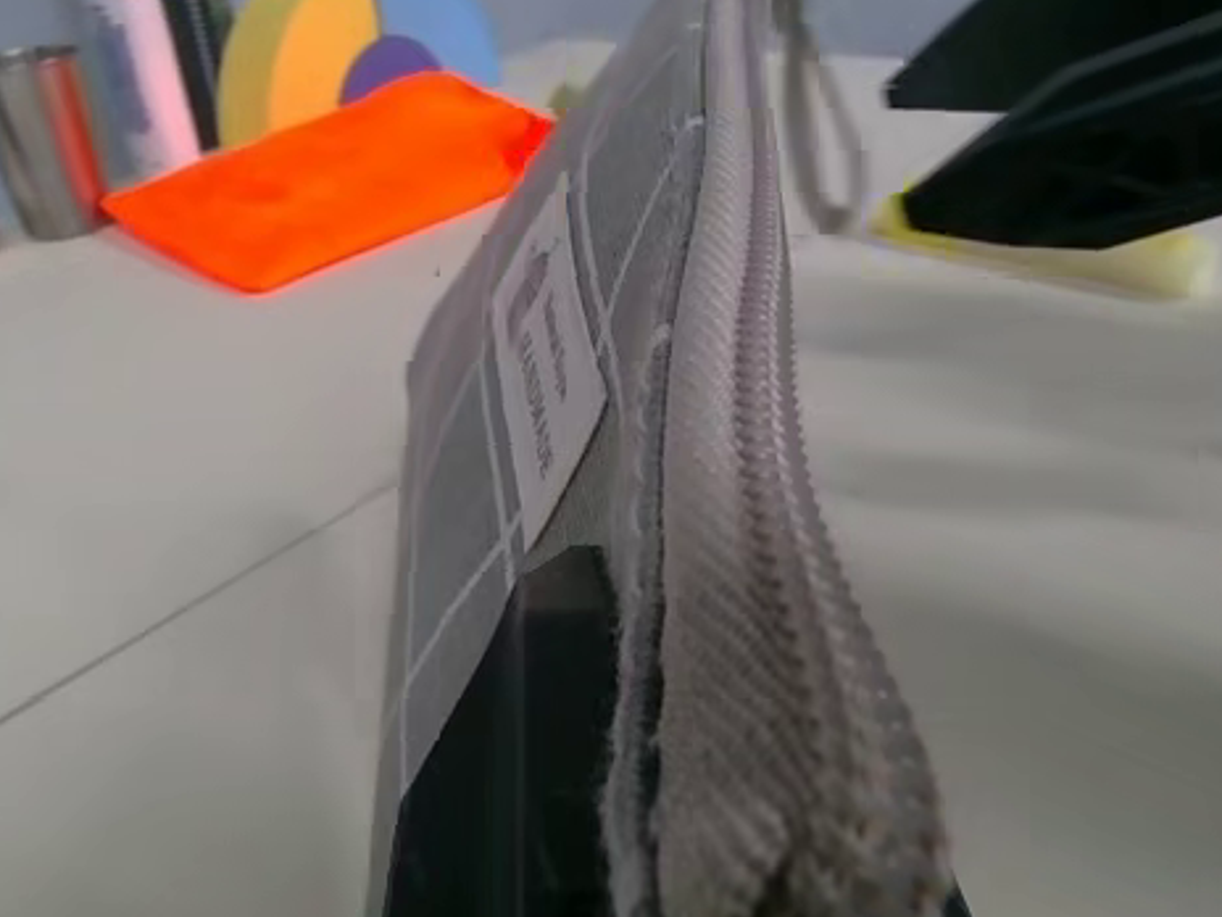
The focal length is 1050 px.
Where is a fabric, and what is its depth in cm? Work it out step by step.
Position in the image: (433, 146)
Edges: (166, 253), (528, 108)
Apparent size = sqrt((528 - 166)^2 + (253 - 108)^2) = 390 px
True size: about 19.7 cm
Distance = focal length * true size / apparent size = 1050 * 19.7 / 390 = 53.0 cm
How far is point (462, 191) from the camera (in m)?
0.49
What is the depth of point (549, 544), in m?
0.11
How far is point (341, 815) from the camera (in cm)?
19.0
